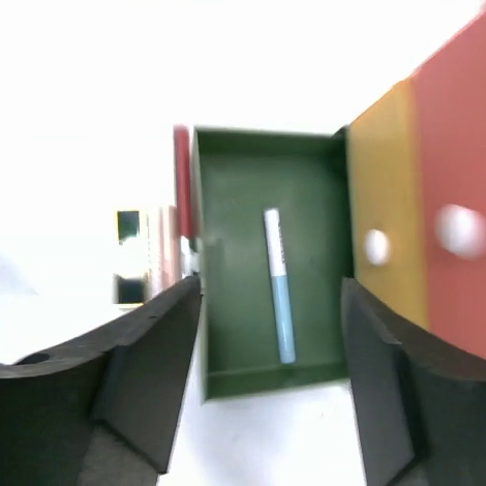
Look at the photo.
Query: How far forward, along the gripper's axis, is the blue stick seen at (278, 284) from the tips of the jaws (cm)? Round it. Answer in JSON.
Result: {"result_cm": 10}
